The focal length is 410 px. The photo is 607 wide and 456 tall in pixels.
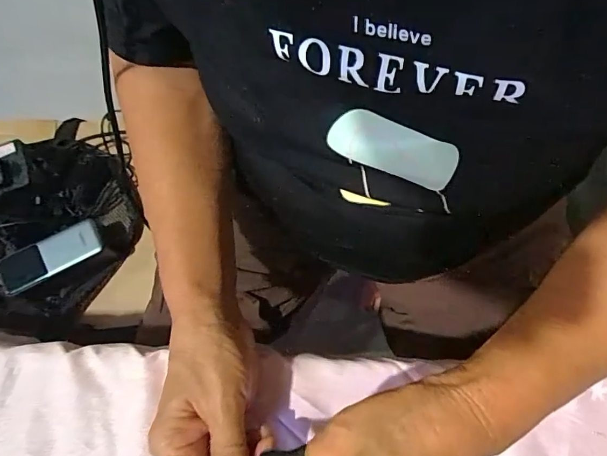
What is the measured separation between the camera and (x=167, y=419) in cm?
25.6

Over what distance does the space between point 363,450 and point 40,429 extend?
0.248m

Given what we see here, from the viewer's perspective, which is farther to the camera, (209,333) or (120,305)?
(120,305)

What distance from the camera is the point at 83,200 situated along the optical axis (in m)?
0.599

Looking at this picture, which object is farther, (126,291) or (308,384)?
(126,291)

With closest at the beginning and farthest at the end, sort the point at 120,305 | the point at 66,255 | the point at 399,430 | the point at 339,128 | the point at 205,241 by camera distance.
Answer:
the point at 399,430 → the point at 339,128 → the point at 205,241 → the point at 66,255 → the point at 120,305

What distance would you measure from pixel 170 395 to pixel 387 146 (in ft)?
0.664

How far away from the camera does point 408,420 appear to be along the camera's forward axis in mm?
212

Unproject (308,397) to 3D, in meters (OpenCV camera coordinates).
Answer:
(0.005, 0.128, 0.314)

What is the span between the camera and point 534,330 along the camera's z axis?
238 millimetres

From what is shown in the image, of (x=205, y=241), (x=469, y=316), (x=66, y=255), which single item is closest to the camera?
(x=205, y=241)

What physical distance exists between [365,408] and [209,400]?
95mm

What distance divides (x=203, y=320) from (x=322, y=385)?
0.107 meters

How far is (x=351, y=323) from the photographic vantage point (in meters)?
0.810

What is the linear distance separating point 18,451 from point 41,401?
0.035 meters

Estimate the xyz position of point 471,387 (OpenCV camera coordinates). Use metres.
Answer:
(0.091, 0.086, 0.218)

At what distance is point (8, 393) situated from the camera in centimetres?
32.4

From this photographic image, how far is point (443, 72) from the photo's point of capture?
7.37 inches

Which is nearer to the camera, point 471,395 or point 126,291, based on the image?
point 471,395

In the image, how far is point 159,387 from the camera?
0.320m

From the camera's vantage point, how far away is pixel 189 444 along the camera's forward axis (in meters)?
0.253

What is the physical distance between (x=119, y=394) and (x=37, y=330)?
12.20 inches

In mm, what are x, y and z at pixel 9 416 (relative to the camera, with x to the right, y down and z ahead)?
(-217, 140, 319)
